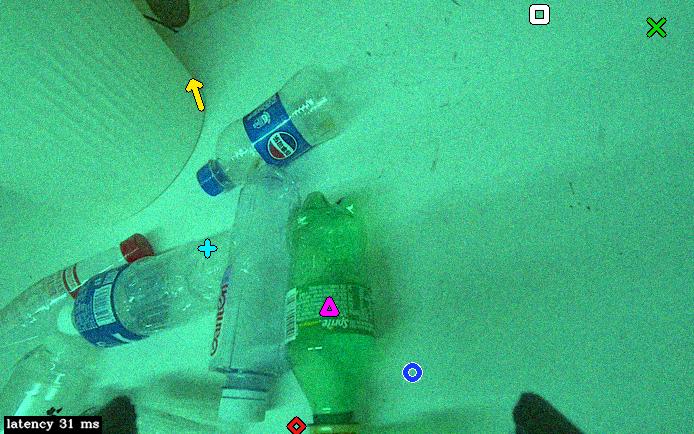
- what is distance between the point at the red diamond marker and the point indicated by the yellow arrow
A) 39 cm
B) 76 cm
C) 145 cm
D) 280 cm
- A) 39 cm
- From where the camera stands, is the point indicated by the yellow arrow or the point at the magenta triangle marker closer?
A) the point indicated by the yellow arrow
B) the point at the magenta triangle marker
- B) the point at the magenta triangle marker
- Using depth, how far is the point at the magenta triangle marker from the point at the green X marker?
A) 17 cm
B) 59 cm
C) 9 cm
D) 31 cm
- D) 31 cm
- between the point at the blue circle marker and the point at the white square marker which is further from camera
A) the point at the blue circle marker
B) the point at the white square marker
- B) the point at the white square marker
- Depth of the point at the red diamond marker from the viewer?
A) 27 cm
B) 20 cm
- A) 27 cm
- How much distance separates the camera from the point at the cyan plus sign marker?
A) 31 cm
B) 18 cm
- A) 31 cm
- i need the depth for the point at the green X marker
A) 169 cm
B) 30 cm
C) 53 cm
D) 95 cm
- B) 30 cm
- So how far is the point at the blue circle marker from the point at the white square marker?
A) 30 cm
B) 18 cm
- A) 30 cm
